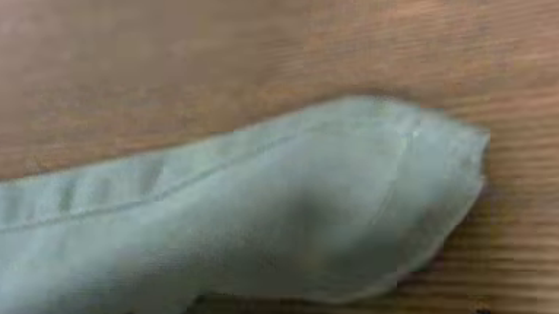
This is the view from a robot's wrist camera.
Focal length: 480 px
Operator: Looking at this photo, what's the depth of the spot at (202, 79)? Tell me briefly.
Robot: The camera is separated from the spot at (202, 79) by 0.144m.
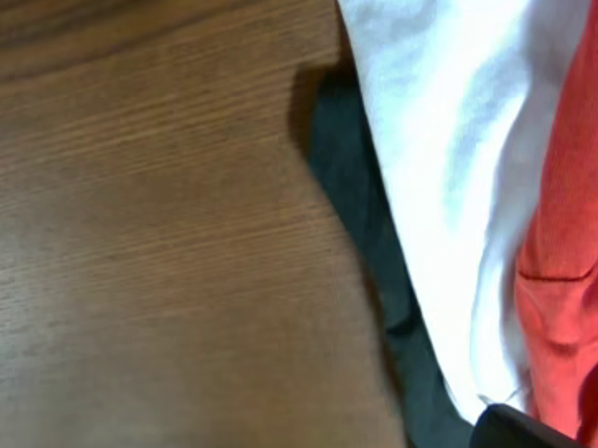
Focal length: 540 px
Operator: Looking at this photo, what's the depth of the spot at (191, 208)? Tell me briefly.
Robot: The camera is separated from the spot at (191, 208) by 0.184m.
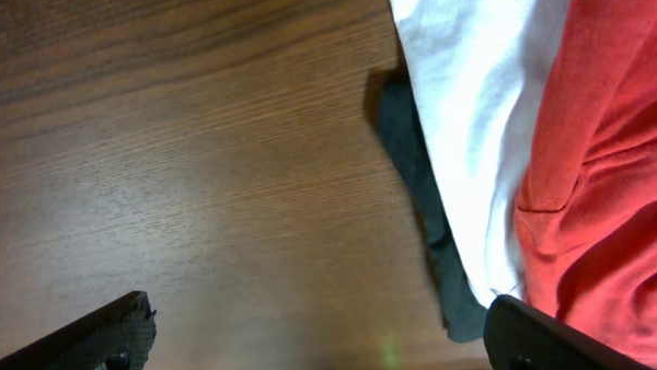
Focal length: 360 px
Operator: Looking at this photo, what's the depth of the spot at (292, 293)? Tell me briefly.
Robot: The camera is separated from the spot at (292, 293) by 0.252m.
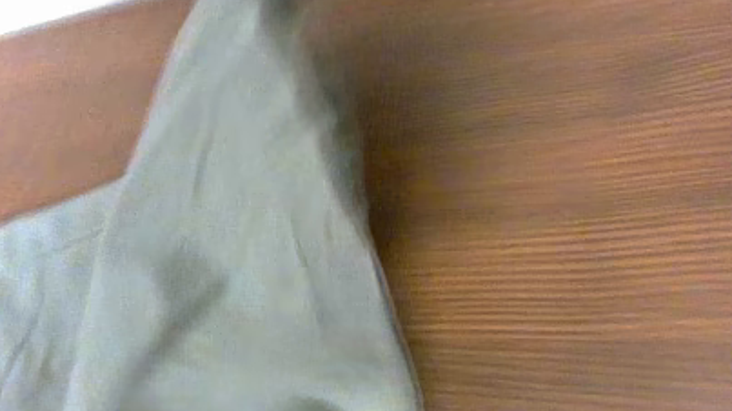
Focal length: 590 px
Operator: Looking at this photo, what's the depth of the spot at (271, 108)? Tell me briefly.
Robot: The camera is separated from the spot at (271, 108) by 0.233m.
